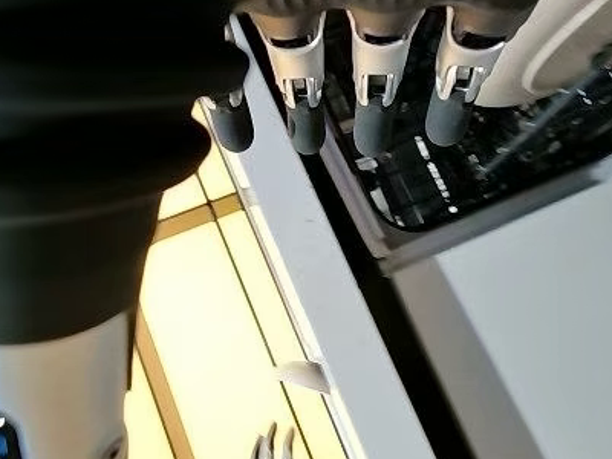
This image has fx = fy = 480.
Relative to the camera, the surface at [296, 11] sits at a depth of 7.6 centimetres.
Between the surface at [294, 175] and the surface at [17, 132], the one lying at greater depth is the surface at [294, 175].
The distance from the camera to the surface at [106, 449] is 8.6 centimetres.
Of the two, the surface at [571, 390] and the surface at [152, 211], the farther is the surface at [571, 390].
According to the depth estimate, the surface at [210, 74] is 6.3 centimetres from the camera.
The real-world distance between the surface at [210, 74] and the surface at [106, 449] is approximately 6.8 centimetres.
